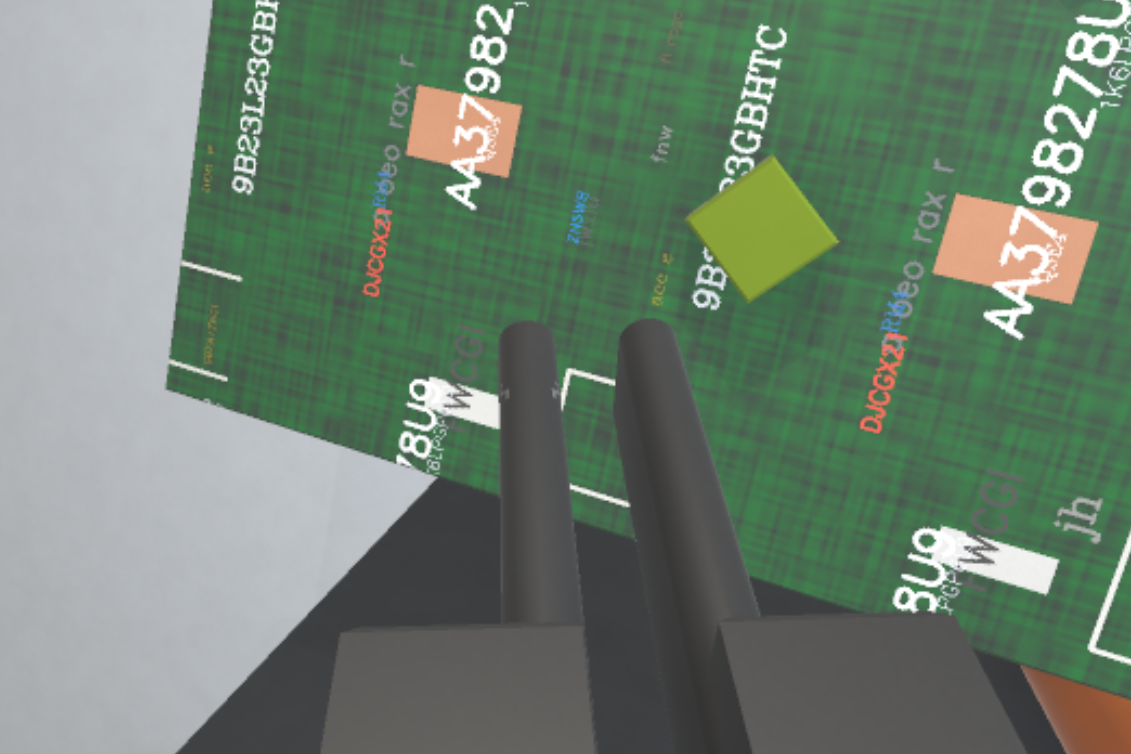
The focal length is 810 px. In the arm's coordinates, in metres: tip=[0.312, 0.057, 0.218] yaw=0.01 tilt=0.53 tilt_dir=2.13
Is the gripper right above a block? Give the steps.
Block: pixel (761, 228)
Where the gripper would land: (692, 224)
Gap right in the image ≈ 0.023 m
Gap up in the image ≈ 0.002 m
Image right, in the arm's axes = (cos(yaw), sin(yaw)) = (cos(0.01), sin(0.01)) = (1.000, 0.010)
Image up, in the arm's axes = (-sin(yaw), cos(yaw)) = (-0.010, 1.000)
Move = gap right × image right + gap up × image up = 0.023 × (1.000, 0.010) + 0.002 × (-0.010, 1.000) = (0.023, 0.002) m
Goal = tip + move = (0.312, 0.057) + (0.023, 0.002) = (0.335, 0.059) m
Length of the move = √(0.023² + 0.002²) = 0.023 m
Lined up (within 0.02 m)? 0.023 ≥ 0.02, so no
